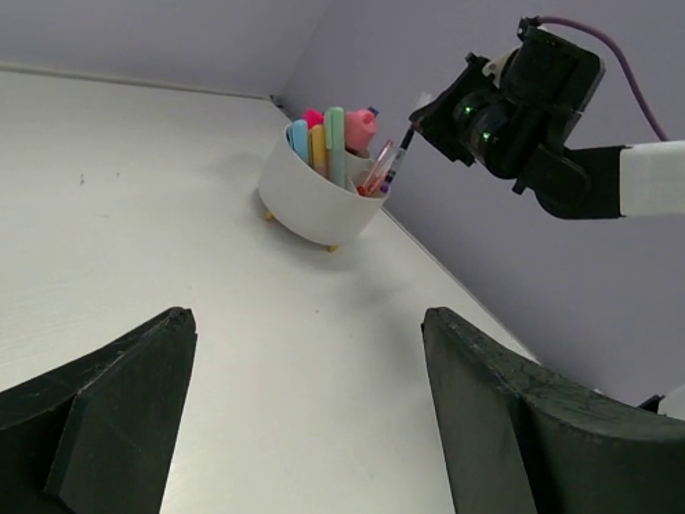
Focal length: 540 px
the spot at (x=531, y=152) observed depth: 17.9 inches
real distance the spot at (x=91, y=485) to the spot at (x=361, y=227): 23.4 inches
the spot at (x=497, y=101) z distance from camera: 19.1 inches
d(the spot at (x=119, y=359), the spot at (x=256, y=120)): 31.3 inches
the spot at (x=256, y=120) farther than the spot at (x=91, y=485) by: 30.2 inches
the spot at (x=361, y=227) distance to camera: 26.4 inches
depth at the spot at (x=119, y=359): 4.0 inches
